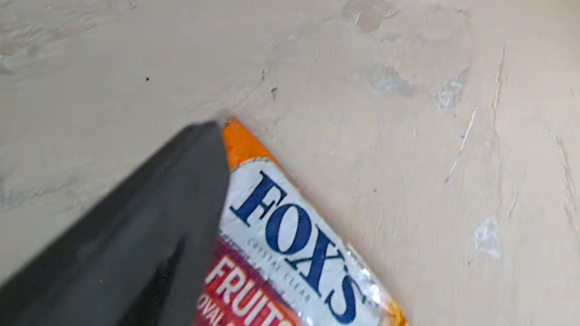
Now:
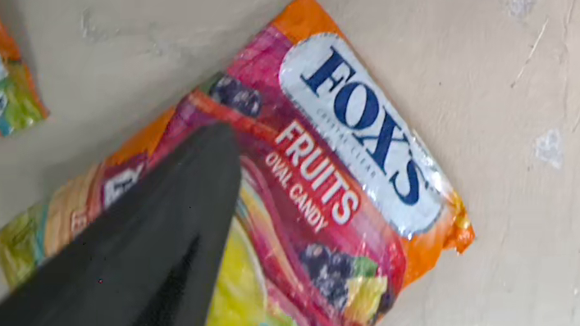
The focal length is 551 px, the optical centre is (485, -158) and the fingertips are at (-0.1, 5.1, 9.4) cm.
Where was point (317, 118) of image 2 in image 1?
[248, 249]
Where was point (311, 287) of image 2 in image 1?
out of view
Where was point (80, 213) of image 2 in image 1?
out of view
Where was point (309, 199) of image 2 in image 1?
out of view
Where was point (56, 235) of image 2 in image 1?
out of view
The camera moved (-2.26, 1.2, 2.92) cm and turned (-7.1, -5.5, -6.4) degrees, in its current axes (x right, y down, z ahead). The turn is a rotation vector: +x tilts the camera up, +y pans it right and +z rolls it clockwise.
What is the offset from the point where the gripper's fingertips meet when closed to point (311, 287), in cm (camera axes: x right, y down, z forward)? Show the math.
In image 1: out of view, so can't triangulate
Estimated depth ≈ 20.8 cm
Right of the camera ≈ -6.5 cm
Down from the camera ≈ 15.8 cm
From the fingertips = (right, down, depth) − fingertips = (-6.5, 15.8, 20.8) − (-0.1, 5.1, 9.4) = (-6.4, 10.7, 11.4) cm
Between the fingers? no
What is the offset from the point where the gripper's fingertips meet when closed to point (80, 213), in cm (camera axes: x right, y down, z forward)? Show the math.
In image 1: out of view, so can't triangulate
Estimated depth ≈ 20.5 cm
Right of the camera ≈ -15.0 cm
Down from the camera ≈ 13.0 cm
From the fingertips = (right, down, depth) − fingertips = (-15.0, 13.0, 20.5) − (-0.1, 5.1, 9.4) = (-14.9, 7.9, 11.1) cm
Between the fingers? no
